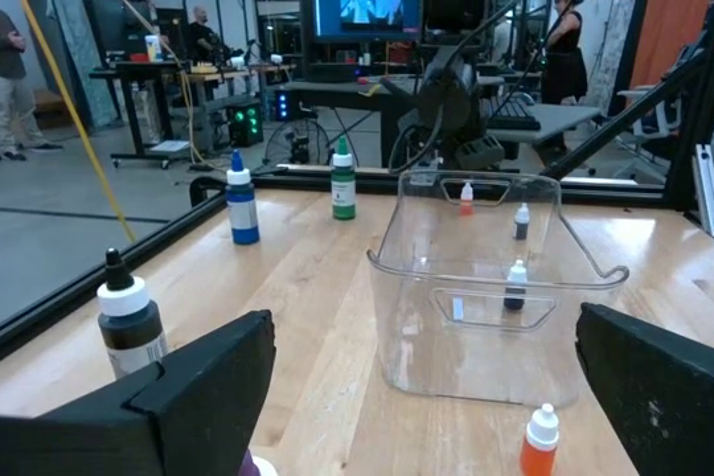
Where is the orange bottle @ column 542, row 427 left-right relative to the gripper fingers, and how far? 7.7 centimetres right.
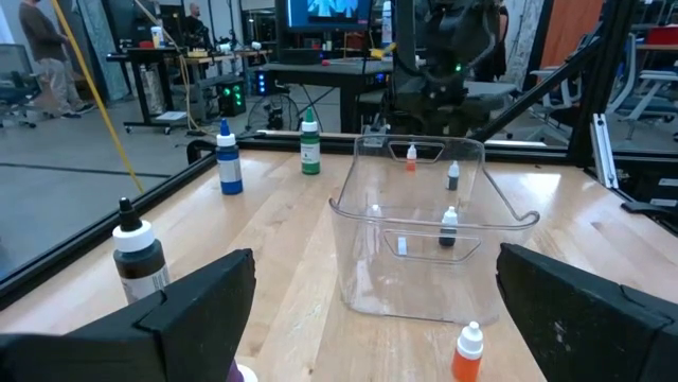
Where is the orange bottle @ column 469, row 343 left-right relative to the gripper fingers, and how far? 7.7 centimetres right.
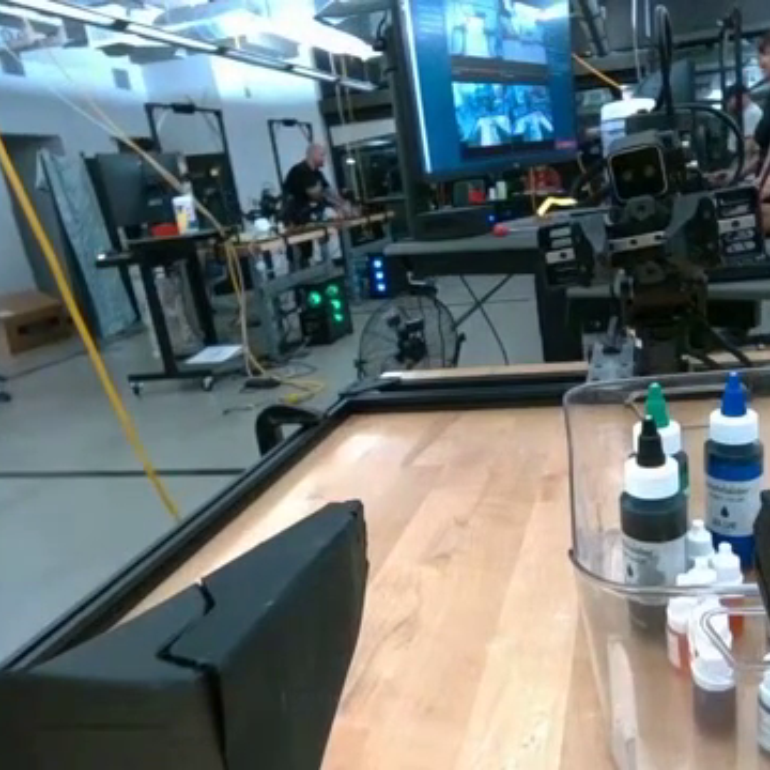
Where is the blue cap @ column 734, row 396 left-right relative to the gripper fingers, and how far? 12.4 centimetres right.
